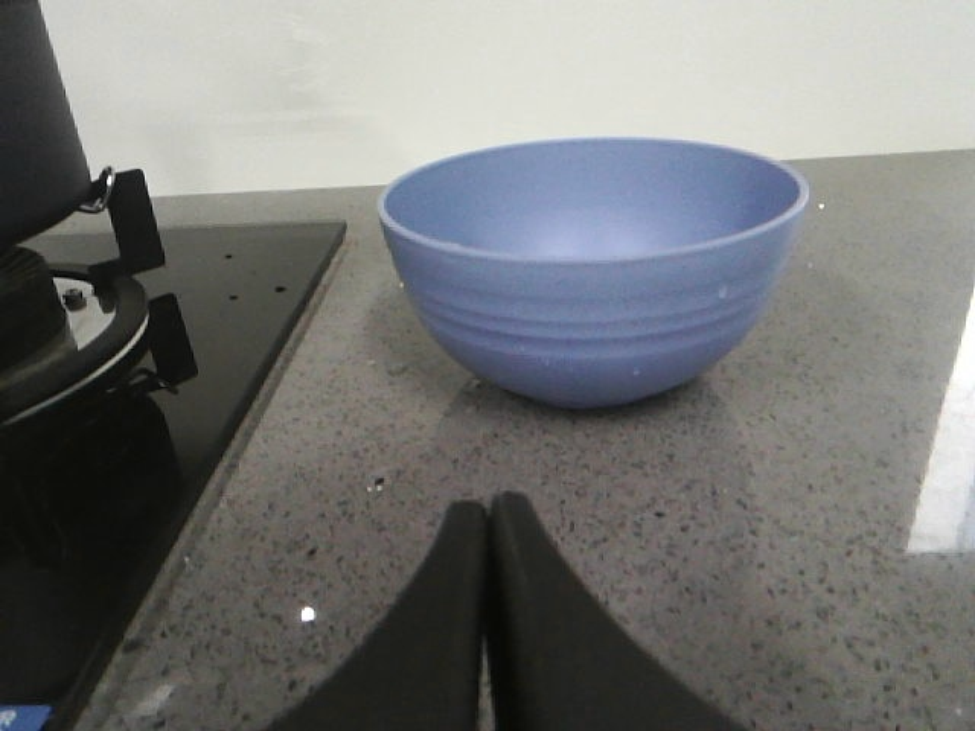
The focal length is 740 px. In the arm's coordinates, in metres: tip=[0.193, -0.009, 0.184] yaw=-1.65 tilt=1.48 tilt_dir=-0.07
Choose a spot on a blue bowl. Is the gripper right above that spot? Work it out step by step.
Blue bowl: pixel (593, 267)
Going straight down, the gripper lands: below the picture
Gap right in the picture: about 0.029 m
Gap up in the picture: about 0.100 m
Picture right, in the arm's axes = (cos(yaw), sin(yaw)) = (cos(-1.65), sin(-1.65)) = (-0.079, -0.997)
Picture up, in the arm's axes = (-sin(yaw), cos(yaw)) = (0.997, -0.079)
Move = gap right * picture right + gap up * picture up = 0.029 * (-0.079, -0.997) + 0.100 * (0.997, -0.079) = (0.097, -0.037) m
New position = tip + move = (0.193, -0.009) + (0.097, -0.037) = (0.290, -0.046) m
Distance to move = sqrt(0.097^2 + (-0.037)^2) = 0.104 m
Lined up (within 0.02 m)? 0.104 >= 0.02, so no
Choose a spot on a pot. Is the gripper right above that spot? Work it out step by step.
Pot: pixel (31, 107)
Going straight down, the gripper lands: below the picture
Gap right in the picture: about -0.162 m
Gap up in the picture: about 0.197 m
Picture right, in the arm's axes = (cos(yaw), sin(yaw)) = (cos(-1.65), sin(-1.65)) = (-0.079, -0.997)
Picture up, in the arm's axes = (-sin(yaw), cos(yaw)) = (0.997, -0.079)
Move = gap right * picture right + gap up * picture up = -0.162 * (-0.079, -0.997) + 0.197 * (0.997, -0.079) = (0.209, 0.146) m
New position = tip + move = (0.193, -0.009) + (0.209, 0.146) = (0.402, 0.137) m
Distance to move = sqrt(0.209^2 + 0.146^2) = 0.255 m
Lined up (within 0.02 m)? 0.255 >= 0.02, so no
